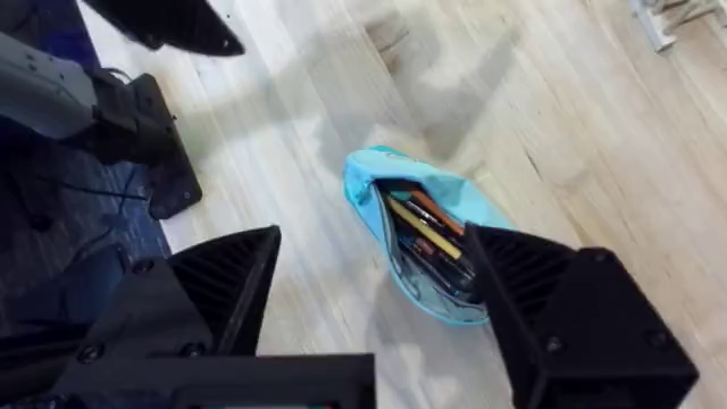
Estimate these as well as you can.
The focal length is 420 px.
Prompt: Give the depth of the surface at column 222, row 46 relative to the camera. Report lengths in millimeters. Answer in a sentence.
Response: The surface at column 222, row 46 has a depth from the camera of 242 mm.

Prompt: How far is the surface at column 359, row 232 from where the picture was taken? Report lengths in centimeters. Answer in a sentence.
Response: The range from the camera to the surface at column 359, row 232 is 50 cm.

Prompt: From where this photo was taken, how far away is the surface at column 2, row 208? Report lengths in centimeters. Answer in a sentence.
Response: In camera coordinates, the surface at column 2, row 208 has a depth of 155 cm.

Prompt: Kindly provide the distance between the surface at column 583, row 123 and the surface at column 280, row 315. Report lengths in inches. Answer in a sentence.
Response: Between the surface at column 583, row 123 and the surface at column 280, row 315, the distance is 16 in.

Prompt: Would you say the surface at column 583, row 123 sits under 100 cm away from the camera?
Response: yes

